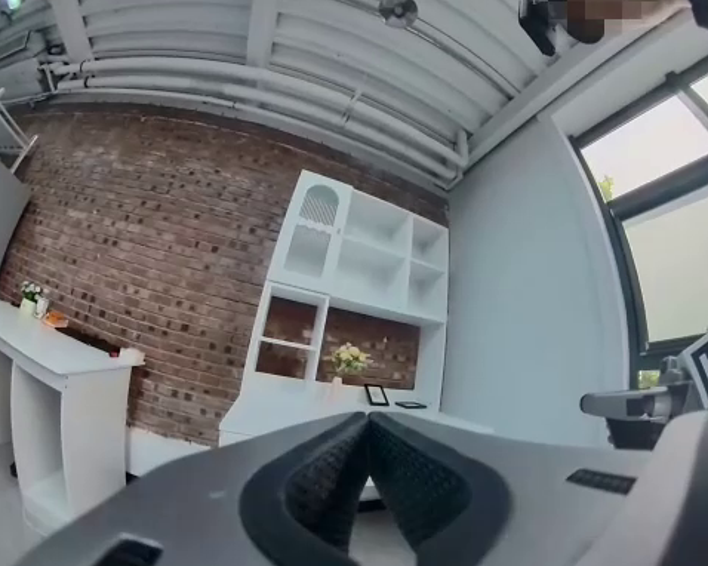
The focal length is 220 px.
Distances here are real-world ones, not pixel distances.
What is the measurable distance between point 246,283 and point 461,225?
65.30 inches

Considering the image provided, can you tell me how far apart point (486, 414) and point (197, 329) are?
65.96 inches

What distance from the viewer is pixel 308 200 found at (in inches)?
43.06

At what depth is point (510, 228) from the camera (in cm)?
127.4

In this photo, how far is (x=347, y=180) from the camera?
1.609 metres

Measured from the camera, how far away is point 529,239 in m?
1.120

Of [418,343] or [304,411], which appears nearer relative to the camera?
[304,411]

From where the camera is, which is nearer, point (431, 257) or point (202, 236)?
point (202, 236)

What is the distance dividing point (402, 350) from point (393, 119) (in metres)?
1.557

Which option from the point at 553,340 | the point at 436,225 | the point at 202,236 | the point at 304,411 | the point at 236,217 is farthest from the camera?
the point at 436,225

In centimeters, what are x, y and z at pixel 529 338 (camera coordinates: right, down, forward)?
(93.6, 28.6, 97.7)

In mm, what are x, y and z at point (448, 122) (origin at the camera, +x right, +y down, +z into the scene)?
(774, -1376, 1593)

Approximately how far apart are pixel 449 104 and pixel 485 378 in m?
2.013

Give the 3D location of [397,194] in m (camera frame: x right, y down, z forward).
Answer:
(0.351, -0.726, 1.756)

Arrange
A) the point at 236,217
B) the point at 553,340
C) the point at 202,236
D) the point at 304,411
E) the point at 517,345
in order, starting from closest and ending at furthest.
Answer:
the point at 304,411 → the point at 553,340 → the point at 517,345 → the point at 202,236 → the point at 236,217

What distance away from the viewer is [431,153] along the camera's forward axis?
166.3 cm

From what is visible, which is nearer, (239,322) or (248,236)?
(239,322)

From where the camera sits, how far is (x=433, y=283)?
4.478 ft

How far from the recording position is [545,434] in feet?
2.332

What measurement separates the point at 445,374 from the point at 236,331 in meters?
1.392

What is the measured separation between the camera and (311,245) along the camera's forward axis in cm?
106.1

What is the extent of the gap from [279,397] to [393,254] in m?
0.912

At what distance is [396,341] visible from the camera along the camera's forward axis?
140.6 cm
